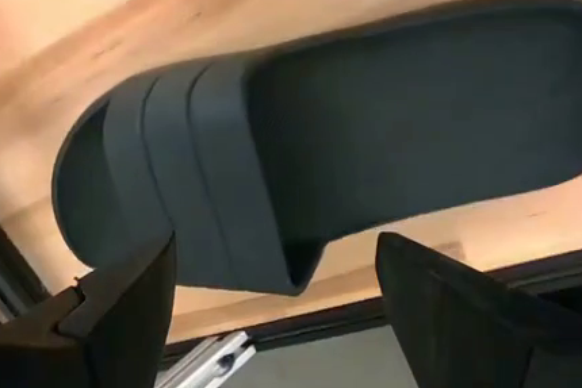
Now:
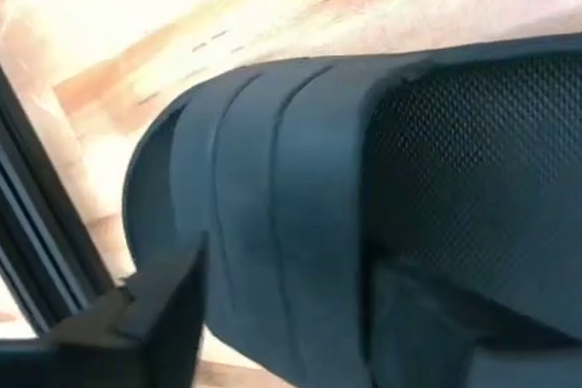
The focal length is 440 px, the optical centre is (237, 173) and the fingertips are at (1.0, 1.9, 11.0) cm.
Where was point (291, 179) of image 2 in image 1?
[208, 137]
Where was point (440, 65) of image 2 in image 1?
[287, 53]
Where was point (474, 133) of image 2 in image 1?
[311, 100]
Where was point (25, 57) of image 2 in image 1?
out of view
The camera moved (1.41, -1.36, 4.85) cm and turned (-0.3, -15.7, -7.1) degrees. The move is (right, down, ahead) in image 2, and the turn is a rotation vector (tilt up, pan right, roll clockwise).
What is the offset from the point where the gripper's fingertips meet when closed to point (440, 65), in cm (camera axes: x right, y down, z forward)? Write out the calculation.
In image 1: (287, 53)
Lens distortion: small
Corrected for the turn = (287, 53) rotated by (0.3, 15.7, 7.1) degrees = (433, 57)
Shift in y = 57 - 65 = -8 px, too small to triangulate
Depth by eye ≈ 10.3 cm
Right of the camera = (x - centre x) * depth / focal length = (440 - 237) * 10.3 / 440 = 4.8 cm
Down from the camera = (y - centre y) * depth / focal length = (65 - 173) * 10.3 / 440 = -2.5 cm
Offset = (right, down, depth) - fingertips = (4.8, -2.5, 10.3) - (1.0, 1.9, 11.0) = (3.8, -4.4, -0.7) cm
Between the fingers? no
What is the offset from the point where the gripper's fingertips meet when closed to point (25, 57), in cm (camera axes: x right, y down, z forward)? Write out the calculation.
In image 1: out of view, so can't triangulate
Depth by eye ≈ 20.8 cm
Right of the camera ≈ -10.2 cm
Down from the camera ≈ -5.5 cm
Offset = (right, down, depth) - fingertips = (-10.2, -5.5, 20.8) - (1.0, 1.9, 11.0) = (-11.2, -7.4, 9.8) cm
Between the fingers? no
